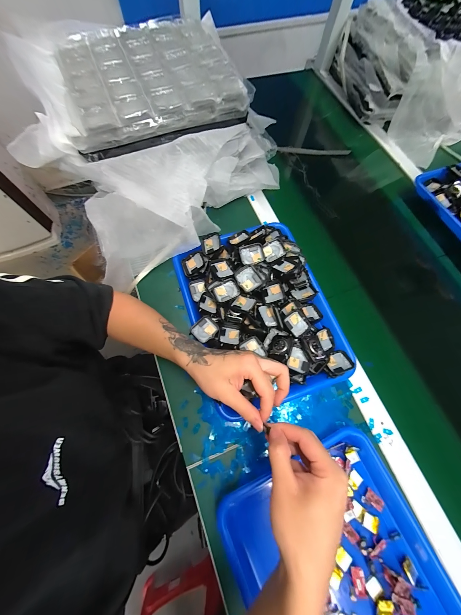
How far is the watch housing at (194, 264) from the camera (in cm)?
41.9
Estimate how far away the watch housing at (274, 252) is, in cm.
40.8
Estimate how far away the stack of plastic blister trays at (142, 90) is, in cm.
39.5
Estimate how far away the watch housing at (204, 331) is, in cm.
36.6
